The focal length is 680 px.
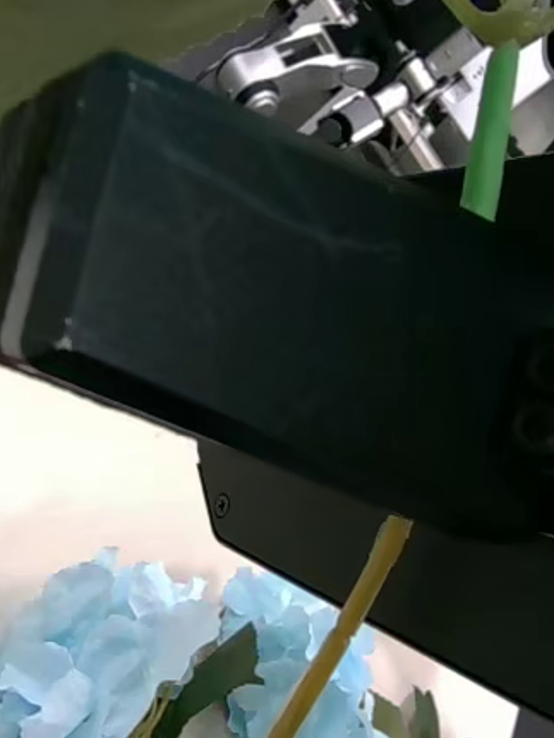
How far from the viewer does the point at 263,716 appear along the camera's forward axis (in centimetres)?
38.4

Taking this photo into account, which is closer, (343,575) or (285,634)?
(343,575)

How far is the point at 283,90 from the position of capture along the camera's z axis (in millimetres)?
1999

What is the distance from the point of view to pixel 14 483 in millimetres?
377

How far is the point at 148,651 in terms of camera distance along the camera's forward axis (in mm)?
259

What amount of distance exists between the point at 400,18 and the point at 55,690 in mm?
2143

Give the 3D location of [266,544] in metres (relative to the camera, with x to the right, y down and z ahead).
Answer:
(-0.002, 0.029, 0.109)

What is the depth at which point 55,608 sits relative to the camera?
27.3cm

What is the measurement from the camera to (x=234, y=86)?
1.953 m

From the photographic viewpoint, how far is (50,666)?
245 millimetres

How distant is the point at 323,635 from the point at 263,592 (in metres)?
0.046

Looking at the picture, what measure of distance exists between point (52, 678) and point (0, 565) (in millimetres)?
118

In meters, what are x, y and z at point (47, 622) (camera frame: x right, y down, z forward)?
(-0.096, 0.106, 0.267)

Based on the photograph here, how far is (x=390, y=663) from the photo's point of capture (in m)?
0.582

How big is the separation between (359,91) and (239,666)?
1.940 metres

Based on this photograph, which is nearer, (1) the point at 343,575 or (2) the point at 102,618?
(1) the point at 343,575

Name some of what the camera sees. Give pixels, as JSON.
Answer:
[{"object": "yellowish stem", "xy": [323, 659]}]
